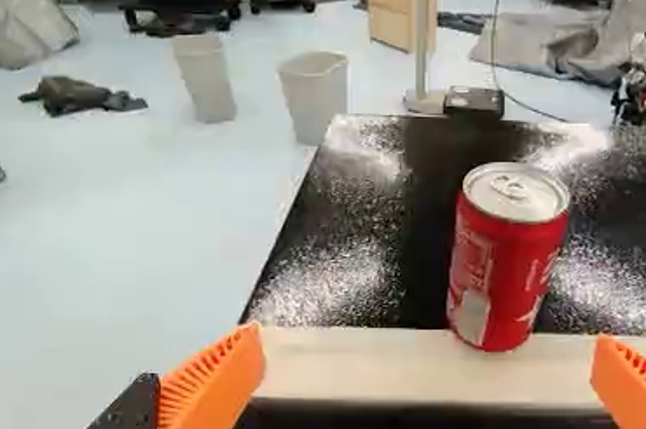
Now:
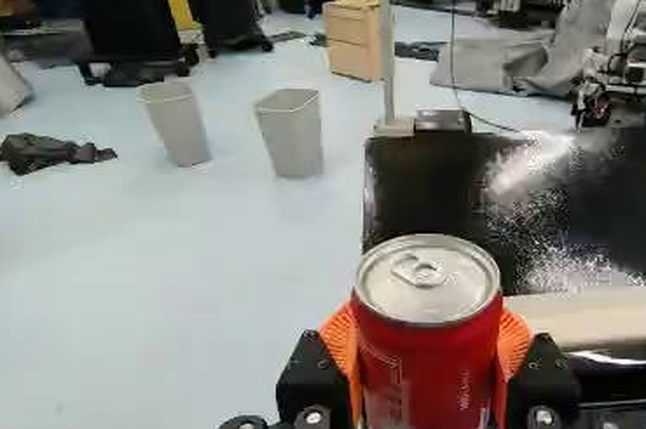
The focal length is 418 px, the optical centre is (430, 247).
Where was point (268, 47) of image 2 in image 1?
[310, 8]
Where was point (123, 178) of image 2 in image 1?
[149, 129]
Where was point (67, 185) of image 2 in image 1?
[96, 131]
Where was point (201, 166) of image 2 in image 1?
[226, 124]
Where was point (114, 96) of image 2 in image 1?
[152, 46]
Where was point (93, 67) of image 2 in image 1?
[138, 14]
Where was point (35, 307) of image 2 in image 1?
[47, 249]
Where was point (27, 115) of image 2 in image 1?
[69, 58]
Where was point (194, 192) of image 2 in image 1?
[214, 150]
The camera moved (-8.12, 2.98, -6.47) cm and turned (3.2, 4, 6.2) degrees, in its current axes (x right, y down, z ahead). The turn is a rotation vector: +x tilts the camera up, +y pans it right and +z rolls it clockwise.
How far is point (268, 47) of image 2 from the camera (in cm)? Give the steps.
Same point in image 1: (310, 8)
Lens distortion: small
Corrected for the turn = (310, 8) rotated by (-3.2, -4, -6.2) degrees = (258, 48)
Disparity in x = 258 - 268 = -10 px
Pixels from centre = 258 - 430 = -172 px
Depth = (focal length * move right - pixels from centre * move ahead) / disparity = (418 * (-8.12) - (-172) * (-6.47)) / (-10) = (-3394.16 - 1112.84) / (-10) = -4507 / (-10) = 450.7 cm
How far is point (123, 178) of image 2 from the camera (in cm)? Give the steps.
Same point in image 1: (149, 129)
Lens distortion: small
Corrected for the turn = (149, 129) rotated by (-3.2, -4, -6.2) degrees = (98, 182)
Disparity in x = 98 - 123 = -25 px
Pixels from centre = 98 - 430 = -332 px
Depth = (focal length * move right - pixels from centre * move ahead) / disparity = (418 * (-8.12) - (-332) * (-6.47)) / (-25) = (-3394.16 - 2148.04) / (-25) = -5542.2 / (-25) = 221.7 cm
